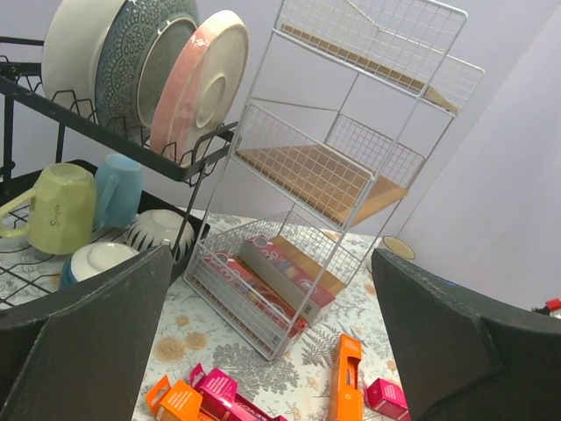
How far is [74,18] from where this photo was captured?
345 millimetres

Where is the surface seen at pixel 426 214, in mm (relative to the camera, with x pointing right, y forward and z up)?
(463, 1038, -2)

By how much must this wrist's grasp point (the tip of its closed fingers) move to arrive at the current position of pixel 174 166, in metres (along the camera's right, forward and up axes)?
(-0.101, 0.206, 0.067)

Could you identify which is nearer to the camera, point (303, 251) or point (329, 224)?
point (329, 224)

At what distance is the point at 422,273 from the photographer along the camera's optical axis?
0.11 m

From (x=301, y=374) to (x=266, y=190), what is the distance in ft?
1.44

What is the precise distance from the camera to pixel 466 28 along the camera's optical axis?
77.7 cm

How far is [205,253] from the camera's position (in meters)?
0.55

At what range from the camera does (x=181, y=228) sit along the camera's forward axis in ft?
1.47

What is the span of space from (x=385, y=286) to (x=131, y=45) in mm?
343

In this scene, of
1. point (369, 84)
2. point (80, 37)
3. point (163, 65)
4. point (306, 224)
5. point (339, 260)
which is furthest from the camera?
point (306, 224)

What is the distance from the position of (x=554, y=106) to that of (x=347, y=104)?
1.567 feet

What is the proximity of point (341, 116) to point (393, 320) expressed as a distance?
2.178ft

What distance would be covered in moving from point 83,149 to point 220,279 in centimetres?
34.9

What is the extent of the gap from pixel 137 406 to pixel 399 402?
1.173 ft

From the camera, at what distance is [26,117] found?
566mm

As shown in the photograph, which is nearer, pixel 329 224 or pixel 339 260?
pixel 329 224

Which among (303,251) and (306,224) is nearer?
(303,251)

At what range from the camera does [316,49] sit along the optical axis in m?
0.38

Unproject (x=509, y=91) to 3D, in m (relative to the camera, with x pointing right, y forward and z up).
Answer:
(0.608, 0.874, 0.314)

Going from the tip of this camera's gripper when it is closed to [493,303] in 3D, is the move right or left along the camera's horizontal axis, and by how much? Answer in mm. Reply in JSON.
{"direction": "right", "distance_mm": 57}

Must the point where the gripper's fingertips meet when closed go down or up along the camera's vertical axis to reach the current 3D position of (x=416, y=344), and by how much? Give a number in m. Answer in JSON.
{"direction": "down", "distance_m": 0.021}

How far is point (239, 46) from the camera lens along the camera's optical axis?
0.43 metres

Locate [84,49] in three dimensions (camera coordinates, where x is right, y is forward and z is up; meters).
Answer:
(-0.202, 0.363, 0.175)

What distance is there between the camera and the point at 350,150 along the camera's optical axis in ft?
2.75

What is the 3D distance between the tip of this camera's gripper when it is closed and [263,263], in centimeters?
49.0

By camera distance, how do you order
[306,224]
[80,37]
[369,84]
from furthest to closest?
1. [306,224]
2. [369,84]
3. [80,37]
